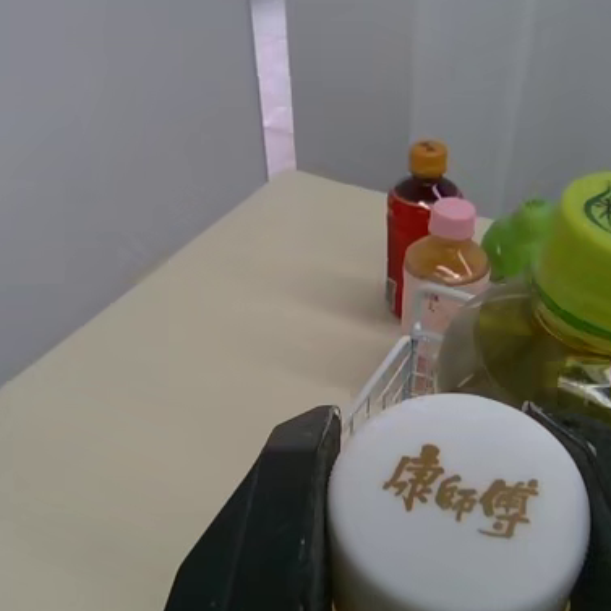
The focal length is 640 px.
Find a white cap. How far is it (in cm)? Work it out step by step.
Pixel: (461, 503)
Endpoints: (329, 495), (576, 578)
Size in the image = sqrt((576 - 329)^2 + (578 - 495)^2) = 261 px
True size ≈ 2.9 cm
Depth = focal length * true size / size in the image = 640 * 2.9 / 261 = 7.1 cm
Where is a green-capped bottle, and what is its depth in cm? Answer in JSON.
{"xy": [582, 336], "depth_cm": 9.8}
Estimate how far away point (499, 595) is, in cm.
6.7
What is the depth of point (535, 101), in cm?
79.2
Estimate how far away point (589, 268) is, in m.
0.089
